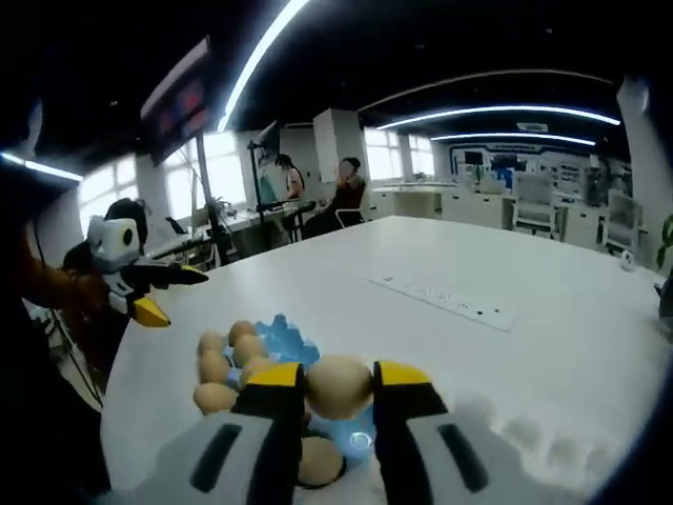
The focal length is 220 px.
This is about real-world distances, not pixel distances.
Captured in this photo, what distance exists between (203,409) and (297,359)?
122 mm

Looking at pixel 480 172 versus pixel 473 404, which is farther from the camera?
pixel 480 172

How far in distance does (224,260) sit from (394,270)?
2.362 feet

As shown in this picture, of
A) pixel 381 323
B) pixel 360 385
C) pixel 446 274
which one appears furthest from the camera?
pixel 446 274

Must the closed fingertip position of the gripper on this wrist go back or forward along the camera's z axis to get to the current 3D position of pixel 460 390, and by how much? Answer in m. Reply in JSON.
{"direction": "forward", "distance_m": 0.046}

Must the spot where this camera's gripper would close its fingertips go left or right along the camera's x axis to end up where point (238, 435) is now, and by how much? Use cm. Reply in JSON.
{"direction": "left", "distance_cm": 4.2}

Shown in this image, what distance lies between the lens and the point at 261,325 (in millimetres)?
295

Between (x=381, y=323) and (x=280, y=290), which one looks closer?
(x=381, y=323)

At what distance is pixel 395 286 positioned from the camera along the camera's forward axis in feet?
1.347

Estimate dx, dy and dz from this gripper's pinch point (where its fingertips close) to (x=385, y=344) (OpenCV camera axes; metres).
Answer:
(0.048, 0.054, 0.140)

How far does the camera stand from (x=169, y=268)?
26.2 cm

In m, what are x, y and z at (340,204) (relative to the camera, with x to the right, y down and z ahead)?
(0.008, -0.592, 2.294)

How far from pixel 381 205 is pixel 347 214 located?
1181 millimetres

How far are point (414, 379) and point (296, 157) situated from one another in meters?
5.000

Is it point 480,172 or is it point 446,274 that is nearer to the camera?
point 446,274

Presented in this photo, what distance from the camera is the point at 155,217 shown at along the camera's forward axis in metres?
3.070

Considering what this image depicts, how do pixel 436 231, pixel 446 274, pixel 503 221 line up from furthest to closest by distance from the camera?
1. pixel 503 221
2. pixel 436 231
3. pixel 446 274

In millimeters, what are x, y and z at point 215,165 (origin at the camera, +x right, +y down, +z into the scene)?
(-2406, -1834, 3502)

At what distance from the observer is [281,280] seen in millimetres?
510

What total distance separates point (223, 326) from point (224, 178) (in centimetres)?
427.6

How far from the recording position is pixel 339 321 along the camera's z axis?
1.087ft

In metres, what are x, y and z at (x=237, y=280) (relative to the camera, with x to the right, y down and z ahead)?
(-0.269, 0.053, 0.536)

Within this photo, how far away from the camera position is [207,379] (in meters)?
0.179

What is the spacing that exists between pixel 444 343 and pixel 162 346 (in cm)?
45.3

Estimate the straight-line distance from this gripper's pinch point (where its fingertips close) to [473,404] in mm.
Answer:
149

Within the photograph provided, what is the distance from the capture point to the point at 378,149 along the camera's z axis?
17.049 feet

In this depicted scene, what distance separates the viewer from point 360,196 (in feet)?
7.514
